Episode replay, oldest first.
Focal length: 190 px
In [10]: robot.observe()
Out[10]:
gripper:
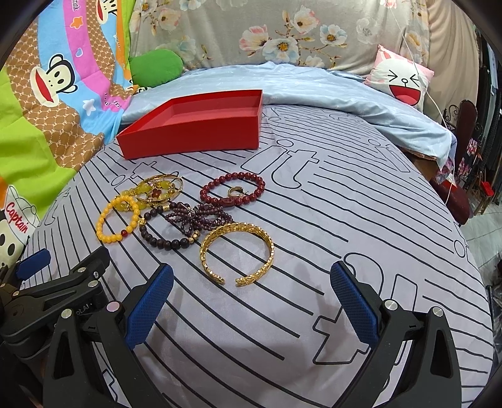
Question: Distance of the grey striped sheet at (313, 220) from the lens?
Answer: 0.175 meters.

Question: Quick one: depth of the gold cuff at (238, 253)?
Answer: 0.156 meters.

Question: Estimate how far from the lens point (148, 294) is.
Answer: 0.077 meters.

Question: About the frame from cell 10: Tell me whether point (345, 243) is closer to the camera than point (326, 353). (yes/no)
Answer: No.

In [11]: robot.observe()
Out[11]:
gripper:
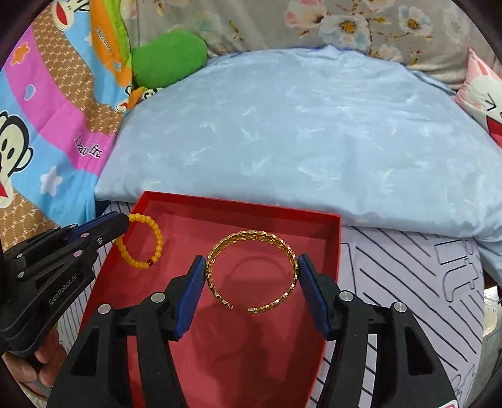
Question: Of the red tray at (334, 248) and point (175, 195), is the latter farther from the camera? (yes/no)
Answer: Yes.

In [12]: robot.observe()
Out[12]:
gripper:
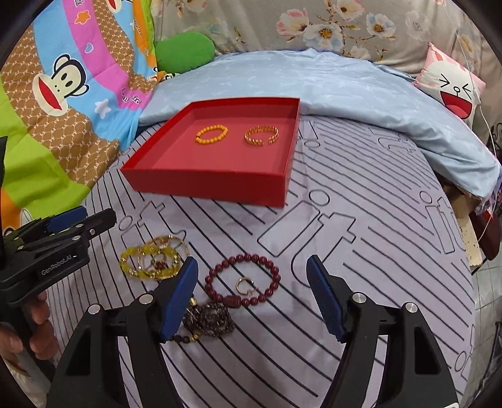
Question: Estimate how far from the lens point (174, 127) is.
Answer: 0.341 meters.

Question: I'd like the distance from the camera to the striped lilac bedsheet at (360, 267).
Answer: 0.164 meters.

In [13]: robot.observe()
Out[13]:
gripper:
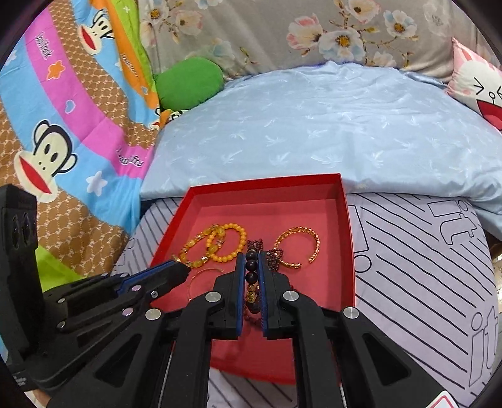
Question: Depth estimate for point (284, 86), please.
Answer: 0.618 meters.

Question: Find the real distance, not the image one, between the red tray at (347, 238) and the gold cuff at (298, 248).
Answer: 0.067 meters.

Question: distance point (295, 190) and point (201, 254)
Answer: 0.165 meters.

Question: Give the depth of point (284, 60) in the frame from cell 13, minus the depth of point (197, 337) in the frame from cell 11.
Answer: 0.551 meters.

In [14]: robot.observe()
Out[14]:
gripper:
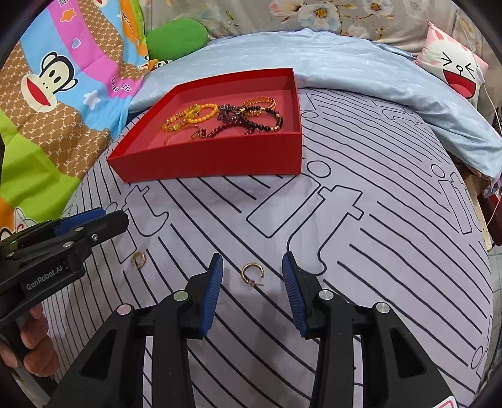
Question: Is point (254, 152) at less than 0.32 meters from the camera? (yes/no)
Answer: Yes.

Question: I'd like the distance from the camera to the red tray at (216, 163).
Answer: 0.187 meters.

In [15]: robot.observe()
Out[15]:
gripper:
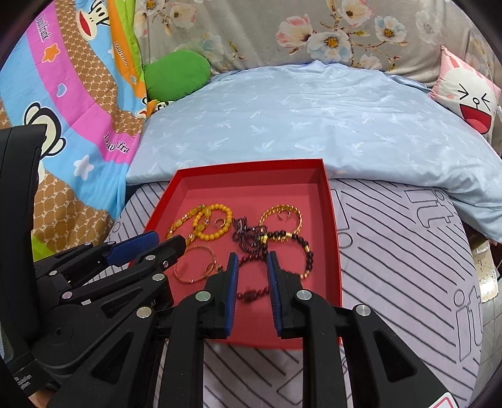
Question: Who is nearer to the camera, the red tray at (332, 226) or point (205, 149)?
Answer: The red tray at (332, 226).

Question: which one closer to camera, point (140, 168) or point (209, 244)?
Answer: Point (209, 244).

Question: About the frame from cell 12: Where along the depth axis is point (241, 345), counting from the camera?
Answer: 0.138 meters.

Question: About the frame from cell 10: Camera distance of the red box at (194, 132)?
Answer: 0.249 meters.

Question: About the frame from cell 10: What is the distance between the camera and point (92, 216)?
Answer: 0.194 meters.

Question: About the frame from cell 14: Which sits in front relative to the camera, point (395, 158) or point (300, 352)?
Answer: Point (300, 352).

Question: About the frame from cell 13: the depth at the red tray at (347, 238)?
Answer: 0.188 meters.

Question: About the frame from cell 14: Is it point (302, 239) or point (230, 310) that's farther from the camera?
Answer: Point (302, 239).

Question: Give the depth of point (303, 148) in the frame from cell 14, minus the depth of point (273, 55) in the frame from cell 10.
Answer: -0.688 meters.

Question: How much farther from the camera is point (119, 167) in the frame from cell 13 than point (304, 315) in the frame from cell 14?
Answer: 0.369 meters.

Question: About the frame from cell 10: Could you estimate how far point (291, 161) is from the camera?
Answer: 0.246 meters.

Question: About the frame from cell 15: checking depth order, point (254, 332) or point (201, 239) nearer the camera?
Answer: Point (254, 332).

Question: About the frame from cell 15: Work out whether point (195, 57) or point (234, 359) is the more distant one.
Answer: Point (195, 57).

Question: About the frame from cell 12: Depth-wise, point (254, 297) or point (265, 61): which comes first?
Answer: Point (254, 297).

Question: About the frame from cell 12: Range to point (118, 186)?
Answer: 0.292 meters.

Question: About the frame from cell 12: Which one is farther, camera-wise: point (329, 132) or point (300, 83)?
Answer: Point (300, 83).

